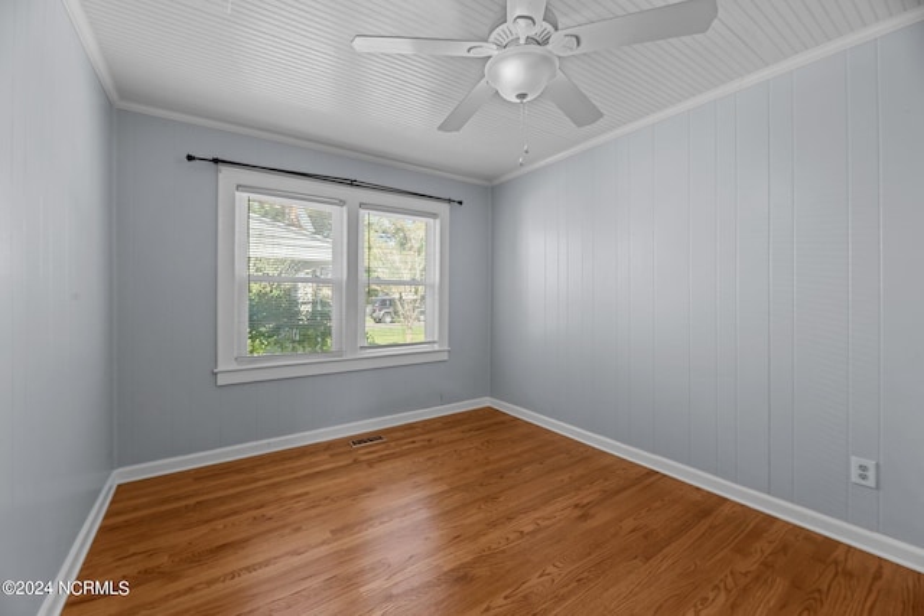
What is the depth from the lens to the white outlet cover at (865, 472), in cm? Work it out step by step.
Edges: (864, 458), (864, 486)
Real span across the line of sight: about 14.3 cm
Span in pixels = 486 - 458 = 28 px
Focal length: about 380 px
Distance from the camera = focal length * real span / span in pixels = 380 * 14.3 / 28 = 194.1 cm
